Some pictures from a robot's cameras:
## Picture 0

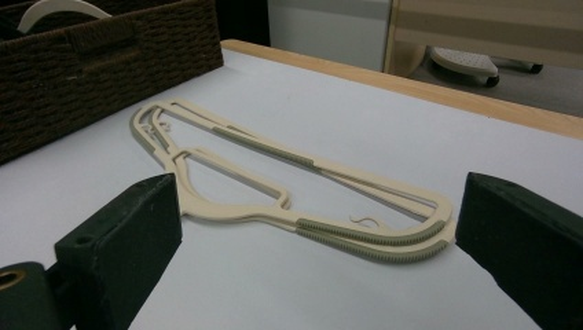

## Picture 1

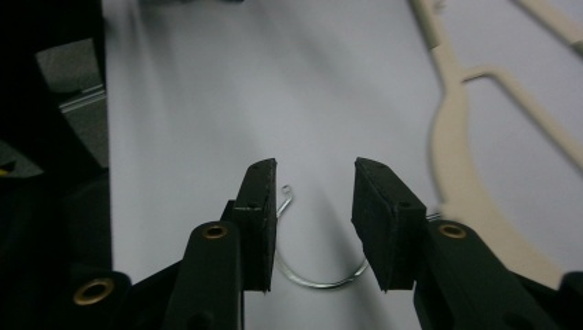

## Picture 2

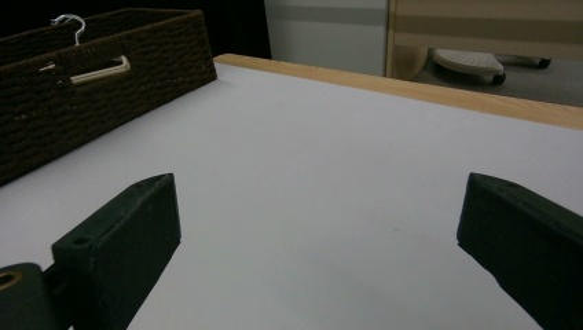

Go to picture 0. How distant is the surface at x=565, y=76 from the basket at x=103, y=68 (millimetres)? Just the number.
2215

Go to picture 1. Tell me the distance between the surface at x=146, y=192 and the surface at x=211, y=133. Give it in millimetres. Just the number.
48

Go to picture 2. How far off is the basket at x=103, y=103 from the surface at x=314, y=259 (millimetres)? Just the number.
379

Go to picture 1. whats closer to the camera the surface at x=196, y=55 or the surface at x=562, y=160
surface at x=562, y=160

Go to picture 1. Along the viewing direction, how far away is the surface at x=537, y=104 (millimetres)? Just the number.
159

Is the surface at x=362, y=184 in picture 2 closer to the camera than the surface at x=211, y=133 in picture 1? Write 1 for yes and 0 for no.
0

